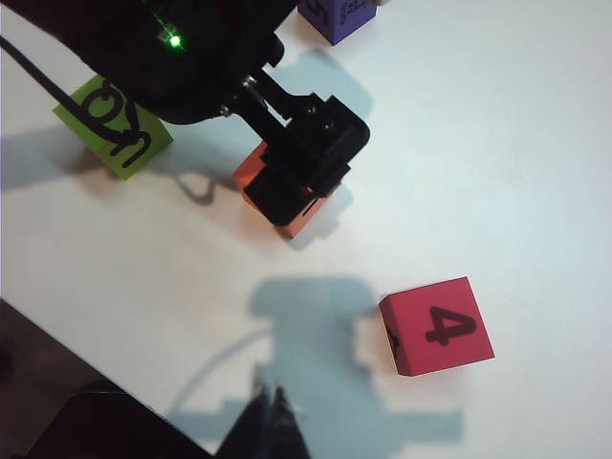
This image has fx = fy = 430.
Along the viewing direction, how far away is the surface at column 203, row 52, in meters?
Roughly 0.169 m from the viewpoint.
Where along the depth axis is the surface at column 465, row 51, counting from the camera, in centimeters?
37.9 cm.
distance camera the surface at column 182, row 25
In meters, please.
It's 0.157 m away.
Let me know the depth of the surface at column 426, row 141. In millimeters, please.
That's 355 mm.
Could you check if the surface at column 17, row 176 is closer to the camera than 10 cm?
no
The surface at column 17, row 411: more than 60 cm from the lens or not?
yes
